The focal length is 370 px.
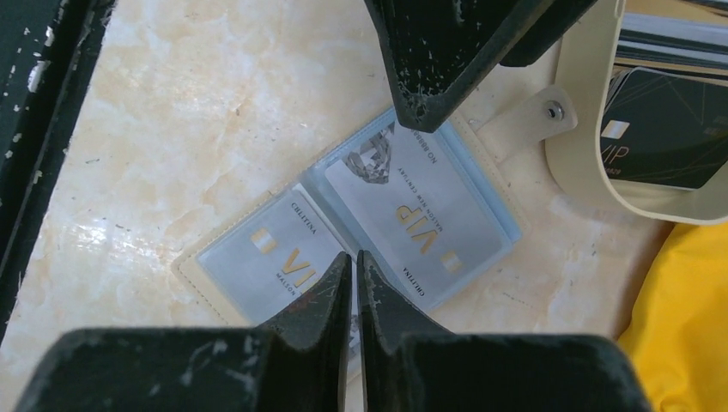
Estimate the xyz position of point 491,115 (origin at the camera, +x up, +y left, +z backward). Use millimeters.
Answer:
(50, -68, -199)

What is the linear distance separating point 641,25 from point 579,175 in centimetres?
7.2

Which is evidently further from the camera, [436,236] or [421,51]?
[436,236]

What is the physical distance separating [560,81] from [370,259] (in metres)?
0.140

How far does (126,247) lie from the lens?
174 millimetres

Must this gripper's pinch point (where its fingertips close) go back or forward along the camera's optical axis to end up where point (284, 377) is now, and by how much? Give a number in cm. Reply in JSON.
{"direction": "back", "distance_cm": 10.5}

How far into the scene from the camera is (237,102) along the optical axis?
0.177 meters

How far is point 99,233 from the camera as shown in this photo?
171 mm

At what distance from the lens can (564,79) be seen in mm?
187

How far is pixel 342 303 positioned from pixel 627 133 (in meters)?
0.165

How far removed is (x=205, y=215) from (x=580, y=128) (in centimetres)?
18.2

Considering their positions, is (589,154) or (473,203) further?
(473,203)

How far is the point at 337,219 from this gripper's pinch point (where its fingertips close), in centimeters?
3.8

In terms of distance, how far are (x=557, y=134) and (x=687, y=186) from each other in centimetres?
8.5

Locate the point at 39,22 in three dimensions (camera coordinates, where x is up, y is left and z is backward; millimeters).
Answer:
(80, 140, -159)

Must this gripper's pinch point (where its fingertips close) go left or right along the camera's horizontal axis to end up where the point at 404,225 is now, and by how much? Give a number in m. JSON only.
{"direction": "right", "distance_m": 0.024}

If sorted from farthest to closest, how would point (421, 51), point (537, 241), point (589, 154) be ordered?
point (537, 241), point (589, 154), point (421, 51)

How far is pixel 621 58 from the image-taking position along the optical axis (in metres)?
0.168

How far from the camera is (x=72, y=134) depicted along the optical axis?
0.547 ft

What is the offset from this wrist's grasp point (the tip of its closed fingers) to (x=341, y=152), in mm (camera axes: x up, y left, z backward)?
(47, 7, -28)

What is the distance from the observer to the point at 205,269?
0.179m

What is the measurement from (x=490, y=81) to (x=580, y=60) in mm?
42

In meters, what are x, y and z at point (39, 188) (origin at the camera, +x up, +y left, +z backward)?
(0.009, 0.148, -0.167)

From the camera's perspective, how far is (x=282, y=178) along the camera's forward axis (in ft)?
0.601

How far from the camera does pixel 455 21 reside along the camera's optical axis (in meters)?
0.080

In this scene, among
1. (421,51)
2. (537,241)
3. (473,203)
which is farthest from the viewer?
(537,241)
